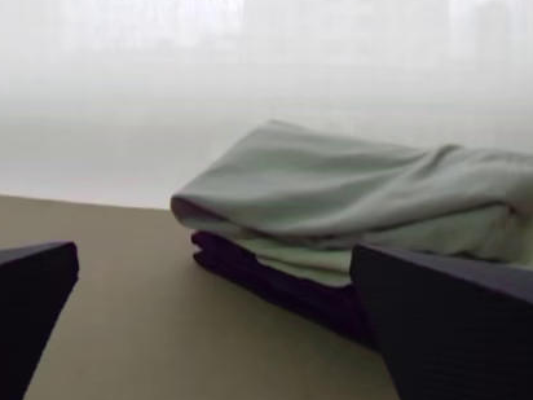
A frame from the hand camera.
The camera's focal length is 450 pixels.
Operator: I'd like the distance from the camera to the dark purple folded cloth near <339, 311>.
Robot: About 307 mm.
